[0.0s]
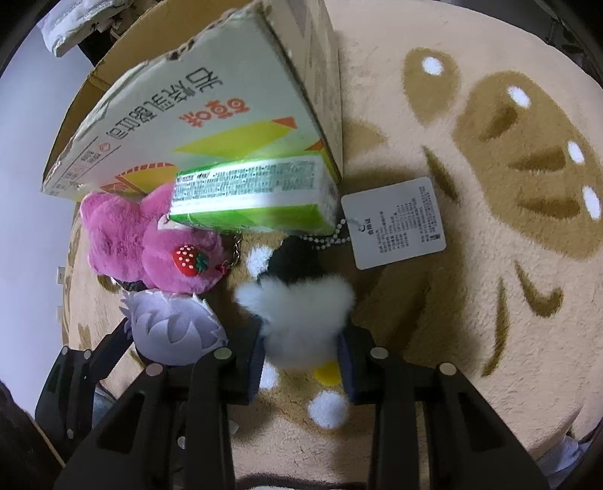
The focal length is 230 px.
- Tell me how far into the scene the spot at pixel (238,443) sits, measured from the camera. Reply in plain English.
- The depth of the spot at pixel (238,443) is 5.2 in.
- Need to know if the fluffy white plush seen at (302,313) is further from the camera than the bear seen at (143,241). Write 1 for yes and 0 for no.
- 0
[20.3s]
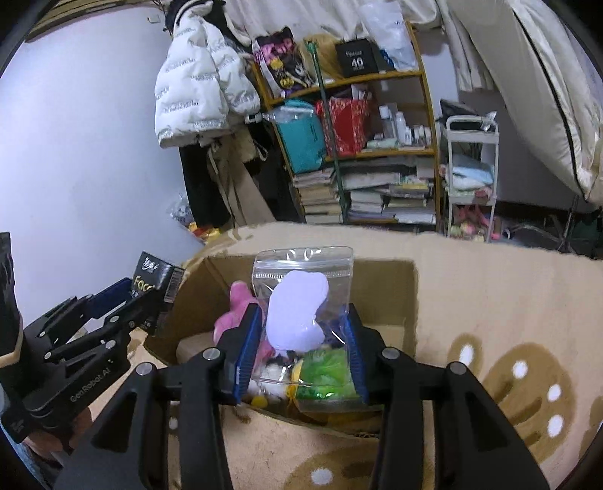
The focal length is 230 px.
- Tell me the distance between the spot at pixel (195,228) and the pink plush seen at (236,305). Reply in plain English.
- The distance of the spot at pixel (195,228) from the pink plush seen at (236,305) is about 40.9 in.
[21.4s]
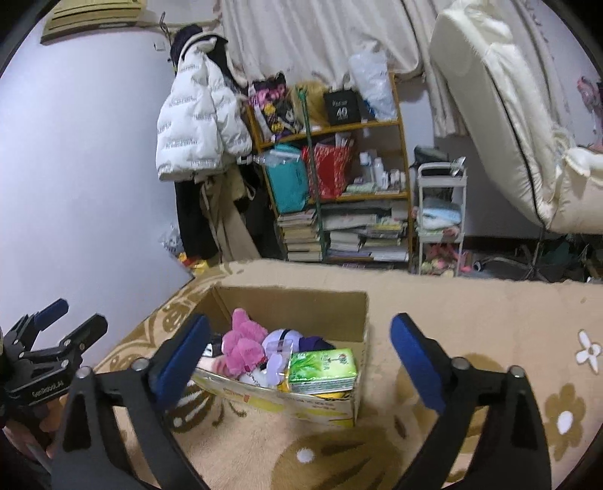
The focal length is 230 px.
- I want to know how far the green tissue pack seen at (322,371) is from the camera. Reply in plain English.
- The z-distance from the camera to the green tissue pack seen at (322,371) is 8.8 in.
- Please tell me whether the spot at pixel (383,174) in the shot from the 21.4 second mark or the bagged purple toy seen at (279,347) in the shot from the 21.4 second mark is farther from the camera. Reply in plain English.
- Comparing the bagged purple toy seen at (279,347) in the shot from the 21.4 second mark and the spot at pixel (383,174) in the shot from the 21.4 second mark, the more distant object is the spot at pixel (383,174) in the shot from the 21.4 second mark.
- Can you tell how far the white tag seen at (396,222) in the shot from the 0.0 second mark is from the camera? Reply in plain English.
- The range from the camera to the white tag seen at (396,222) in the shot from the 0.0 second mark is 4.5 in.
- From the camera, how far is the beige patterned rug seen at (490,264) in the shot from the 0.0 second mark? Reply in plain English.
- Measured from the camera, the beige patterned rug seen at (490,264) in the shot from the 0.0 second mark is 3.7 in away.
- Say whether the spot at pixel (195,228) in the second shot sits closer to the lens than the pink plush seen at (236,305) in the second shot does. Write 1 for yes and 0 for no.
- 0
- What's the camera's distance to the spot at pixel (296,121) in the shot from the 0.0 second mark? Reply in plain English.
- Along the camera's viewing axis, the spot at pixel (296,121) in the shot from the 0.0 second mark is 2.8 in out.
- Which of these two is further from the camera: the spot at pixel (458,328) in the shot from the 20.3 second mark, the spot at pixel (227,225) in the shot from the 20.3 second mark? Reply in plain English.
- When the spot at pixel (458,328) in the shot from the 20.3 second mark and the spot at pixel (227,225) in the shot from the 20.3 second mark are compared by camera distance, the farther is the spot at pixel (227,225) in the shot from the 20.3 second mark.
